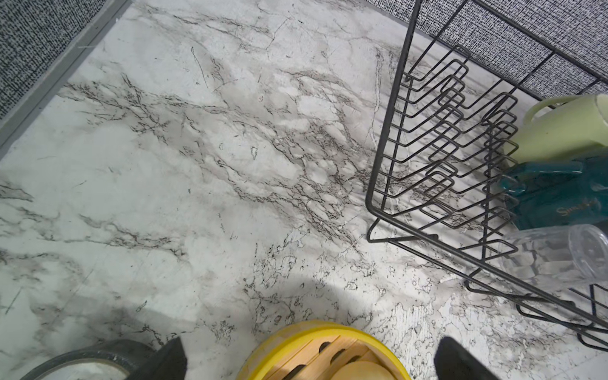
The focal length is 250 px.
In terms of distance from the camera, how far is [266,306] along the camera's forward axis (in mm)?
252

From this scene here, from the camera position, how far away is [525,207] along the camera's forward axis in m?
0.327

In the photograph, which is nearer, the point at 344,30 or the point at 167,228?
the point at 167,228

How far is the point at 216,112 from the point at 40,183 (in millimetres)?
180

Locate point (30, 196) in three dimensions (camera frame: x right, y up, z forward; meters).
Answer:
(-0.253, -0.006, 0.238)

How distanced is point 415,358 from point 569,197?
0.809ft

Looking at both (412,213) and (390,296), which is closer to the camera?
(390,296)

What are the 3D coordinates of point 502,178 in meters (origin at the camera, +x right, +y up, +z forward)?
(0.260, 0.013, 0.330)

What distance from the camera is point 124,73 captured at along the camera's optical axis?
306 millimetres

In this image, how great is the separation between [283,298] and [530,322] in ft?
1.114

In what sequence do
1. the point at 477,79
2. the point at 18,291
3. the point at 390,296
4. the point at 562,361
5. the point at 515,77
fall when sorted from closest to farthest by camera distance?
the point at 18,291, the point at 390,296, the point at 562,361, the point at 477,79, the point at 515,77

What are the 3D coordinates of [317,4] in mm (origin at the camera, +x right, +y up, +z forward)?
(23, 283, 437)

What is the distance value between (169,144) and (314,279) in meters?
0.214

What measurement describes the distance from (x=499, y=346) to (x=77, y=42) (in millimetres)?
655

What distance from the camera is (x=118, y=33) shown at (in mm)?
322

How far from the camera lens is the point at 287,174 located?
312 mm

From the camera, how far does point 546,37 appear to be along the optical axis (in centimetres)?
48.2

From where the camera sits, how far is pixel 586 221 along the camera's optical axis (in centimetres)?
28.5

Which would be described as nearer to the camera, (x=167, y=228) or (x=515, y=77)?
(x=167, y=228)

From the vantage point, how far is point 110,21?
32.5 cm

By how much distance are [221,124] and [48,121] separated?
166mm

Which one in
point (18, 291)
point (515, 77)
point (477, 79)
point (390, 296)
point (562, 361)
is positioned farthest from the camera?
point (515, 77)

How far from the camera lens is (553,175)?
302mm
